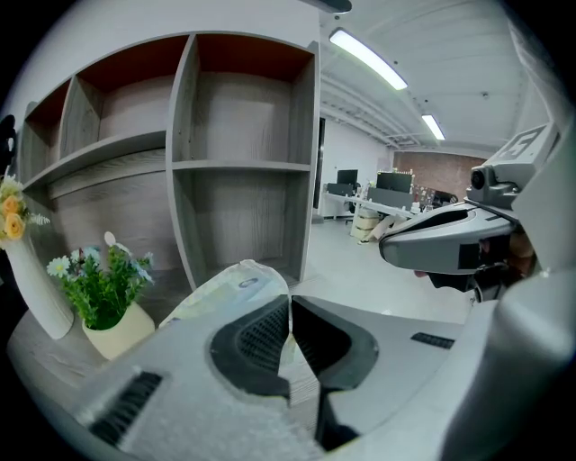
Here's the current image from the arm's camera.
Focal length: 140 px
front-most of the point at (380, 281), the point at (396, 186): point at (380, 281)
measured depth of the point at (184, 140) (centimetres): 19
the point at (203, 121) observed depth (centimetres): 24
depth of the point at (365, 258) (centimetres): 183
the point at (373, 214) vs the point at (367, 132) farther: point at (367, 132)
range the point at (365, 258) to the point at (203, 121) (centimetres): 219
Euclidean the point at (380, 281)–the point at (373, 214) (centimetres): 140
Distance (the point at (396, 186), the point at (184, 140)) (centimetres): 240
